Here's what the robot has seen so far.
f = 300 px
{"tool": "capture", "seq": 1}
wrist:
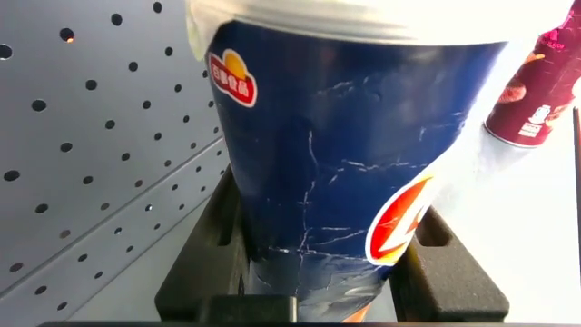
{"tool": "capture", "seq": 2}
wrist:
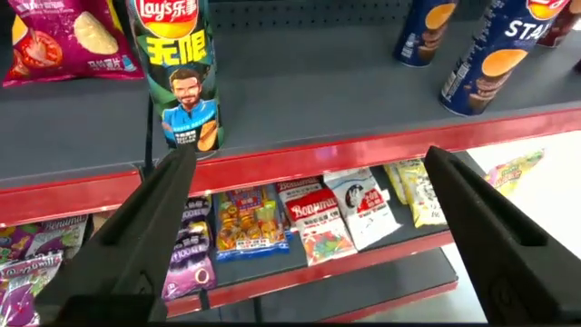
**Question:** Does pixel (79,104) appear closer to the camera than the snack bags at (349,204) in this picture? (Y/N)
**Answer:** Y

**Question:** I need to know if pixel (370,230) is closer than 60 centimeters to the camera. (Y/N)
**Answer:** N

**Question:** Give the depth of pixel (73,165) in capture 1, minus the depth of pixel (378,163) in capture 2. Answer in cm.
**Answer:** -20.3 centimeters

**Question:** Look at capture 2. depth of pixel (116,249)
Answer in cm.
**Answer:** 7.8 centimeters

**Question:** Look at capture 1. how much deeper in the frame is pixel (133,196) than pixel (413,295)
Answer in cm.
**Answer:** 15.5 centimeters

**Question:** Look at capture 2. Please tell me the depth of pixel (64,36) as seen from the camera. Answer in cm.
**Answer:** 36.4 centimeters

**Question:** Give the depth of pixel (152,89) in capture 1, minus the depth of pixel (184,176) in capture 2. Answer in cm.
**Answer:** 9.7 centimeters

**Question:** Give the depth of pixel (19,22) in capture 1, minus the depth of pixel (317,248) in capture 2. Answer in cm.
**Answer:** -56.0 centimeters

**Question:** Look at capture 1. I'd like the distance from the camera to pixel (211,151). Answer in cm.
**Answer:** 27.4 centimeters

